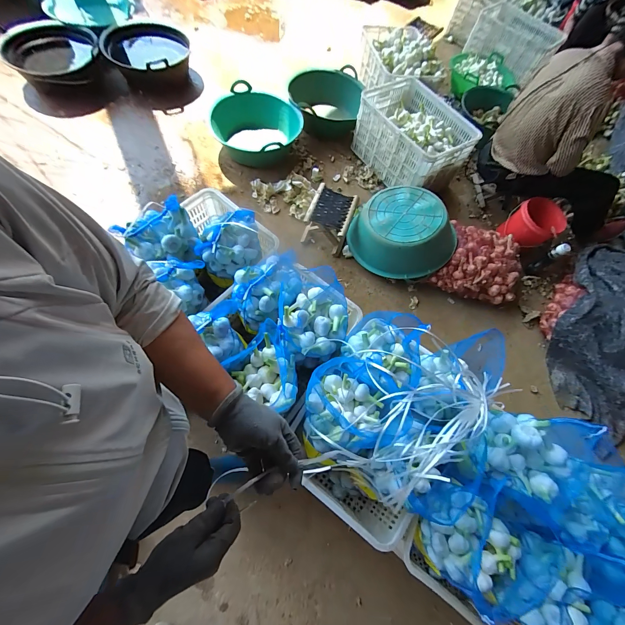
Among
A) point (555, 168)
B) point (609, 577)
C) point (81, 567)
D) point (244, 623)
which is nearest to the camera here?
point (81, 567)

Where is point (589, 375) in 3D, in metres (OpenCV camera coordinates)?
(1.229, 0.278, 1.258)

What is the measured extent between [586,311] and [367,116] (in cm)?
145.3

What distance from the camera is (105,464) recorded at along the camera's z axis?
0.214 m

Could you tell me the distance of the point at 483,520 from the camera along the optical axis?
74.1 cm

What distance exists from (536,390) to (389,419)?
3.448ft

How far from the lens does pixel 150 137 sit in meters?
1.567

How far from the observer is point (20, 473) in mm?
177

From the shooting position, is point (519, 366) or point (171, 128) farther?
point (171, 128)

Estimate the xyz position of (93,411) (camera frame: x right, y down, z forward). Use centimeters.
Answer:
(-16.3, 7.4, 21.1)

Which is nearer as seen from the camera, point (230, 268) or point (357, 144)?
point (230, 268)

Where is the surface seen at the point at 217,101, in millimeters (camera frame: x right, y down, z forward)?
(-539, -1205, 1614)

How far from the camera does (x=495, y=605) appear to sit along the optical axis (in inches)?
27.19

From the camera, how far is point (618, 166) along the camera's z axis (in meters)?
1.778

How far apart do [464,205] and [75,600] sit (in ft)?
6.674

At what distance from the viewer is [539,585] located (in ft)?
2.309

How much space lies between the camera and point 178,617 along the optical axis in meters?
0.890

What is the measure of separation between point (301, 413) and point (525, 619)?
2.323 feet

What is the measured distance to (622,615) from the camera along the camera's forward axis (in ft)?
2.243

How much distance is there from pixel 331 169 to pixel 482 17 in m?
1.558

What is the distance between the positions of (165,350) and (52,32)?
8.034 feet

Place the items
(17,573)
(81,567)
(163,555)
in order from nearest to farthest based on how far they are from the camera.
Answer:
1. (17,573)
2. (81,567)
3. (163,555)

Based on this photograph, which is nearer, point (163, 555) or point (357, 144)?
point (163, 555)
